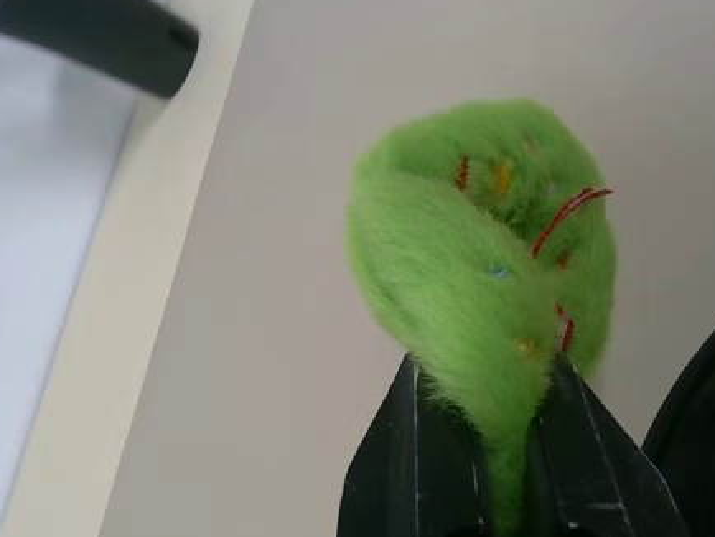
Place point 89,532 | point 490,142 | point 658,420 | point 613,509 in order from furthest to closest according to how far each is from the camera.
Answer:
point 89,532
point 658,420
point 490,142
point 613,509

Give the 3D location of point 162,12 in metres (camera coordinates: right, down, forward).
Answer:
(-0.110, -0.146, 0.388)

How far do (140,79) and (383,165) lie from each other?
1.104 feet

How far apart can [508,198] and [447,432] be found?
0.138ft

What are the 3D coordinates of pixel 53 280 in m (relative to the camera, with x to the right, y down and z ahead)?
(-0.205, 0.009, 0.459)

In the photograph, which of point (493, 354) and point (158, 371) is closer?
point (493, 354)

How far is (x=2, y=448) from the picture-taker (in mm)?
451

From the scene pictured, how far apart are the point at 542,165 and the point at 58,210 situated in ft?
1.389

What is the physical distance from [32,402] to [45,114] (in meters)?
0.194

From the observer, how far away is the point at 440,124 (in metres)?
0.097

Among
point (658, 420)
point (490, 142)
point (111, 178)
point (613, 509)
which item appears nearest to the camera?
point (613, 509)

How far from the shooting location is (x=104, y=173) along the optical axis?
0.465 meters

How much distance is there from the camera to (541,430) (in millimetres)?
64

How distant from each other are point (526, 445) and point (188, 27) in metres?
0.393

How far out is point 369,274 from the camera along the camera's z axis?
0.076 meters

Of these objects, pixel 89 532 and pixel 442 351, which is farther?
pixel 89 532

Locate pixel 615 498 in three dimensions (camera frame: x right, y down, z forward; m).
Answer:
(0.025, 0.022, 0.059)

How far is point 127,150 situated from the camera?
496 mm

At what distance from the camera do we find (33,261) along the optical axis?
1.480ft

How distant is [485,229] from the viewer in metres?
0.078

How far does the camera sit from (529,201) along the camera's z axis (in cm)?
9.6

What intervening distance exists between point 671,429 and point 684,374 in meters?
0.011

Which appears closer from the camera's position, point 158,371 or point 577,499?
point 577,499
